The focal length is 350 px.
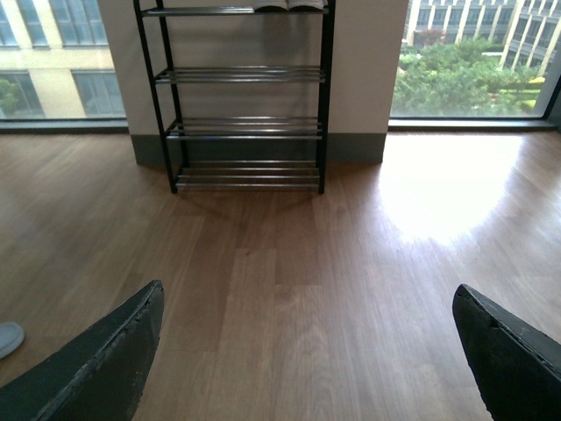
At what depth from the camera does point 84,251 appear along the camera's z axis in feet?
2.948

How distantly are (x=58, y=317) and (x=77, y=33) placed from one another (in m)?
1.276

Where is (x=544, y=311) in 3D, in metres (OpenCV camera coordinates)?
(0.563, 0.207, 0.737)

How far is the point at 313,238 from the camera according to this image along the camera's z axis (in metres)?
0.958

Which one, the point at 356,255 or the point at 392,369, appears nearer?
the point at 392,369

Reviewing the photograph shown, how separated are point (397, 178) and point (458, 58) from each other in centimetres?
72.7

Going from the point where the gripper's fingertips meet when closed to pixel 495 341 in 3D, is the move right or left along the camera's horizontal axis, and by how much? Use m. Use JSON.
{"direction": "right", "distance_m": 0.043}

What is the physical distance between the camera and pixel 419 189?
1195mm

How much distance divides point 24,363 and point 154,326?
0.733 meters

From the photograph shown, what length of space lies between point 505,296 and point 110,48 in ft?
4.473

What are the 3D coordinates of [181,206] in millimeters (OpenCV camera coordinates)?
(-312, -25, 1089)

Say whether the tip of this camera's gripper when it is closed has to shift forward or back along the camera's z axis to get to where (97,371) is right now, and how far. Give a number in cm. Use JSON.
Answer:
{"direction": "back", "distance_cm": 3.3}

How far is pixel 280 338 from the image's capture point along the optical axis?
680 millimetres

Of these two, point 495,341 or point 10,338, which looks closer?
point 495,341

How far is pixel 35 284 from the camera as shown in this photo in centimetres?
79.7

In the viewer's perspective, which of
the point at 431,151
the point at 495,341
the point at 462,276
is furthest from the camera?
the point at 431,151

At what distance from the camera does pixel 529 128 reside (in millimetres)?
1640

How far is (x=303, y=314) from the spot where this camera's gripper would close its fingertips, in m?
0.661

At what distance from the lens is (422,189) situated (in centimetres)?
120.1

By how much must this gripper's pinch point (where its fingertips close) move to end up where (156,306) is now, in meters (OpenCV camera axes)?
(-0.041, 0.002, -0.009)

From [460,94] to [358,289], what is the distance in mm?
1296

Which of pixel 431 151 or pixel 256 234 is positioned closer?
pixel 256 234

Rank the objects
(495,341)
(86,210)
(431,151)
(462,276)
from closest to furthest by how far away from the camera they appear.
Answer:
(495,341)
(462,276)
(86,210)
(431,151)

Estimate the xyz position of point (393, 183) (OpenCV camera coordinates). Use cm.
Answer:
(39.6, -10.9, 123.3)

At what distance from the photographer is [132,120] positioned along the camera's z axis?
51.21 inches

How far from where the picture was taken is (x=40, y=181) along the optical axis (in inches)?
47.78

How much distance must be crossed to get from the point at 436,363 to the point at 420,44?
1.373 meters
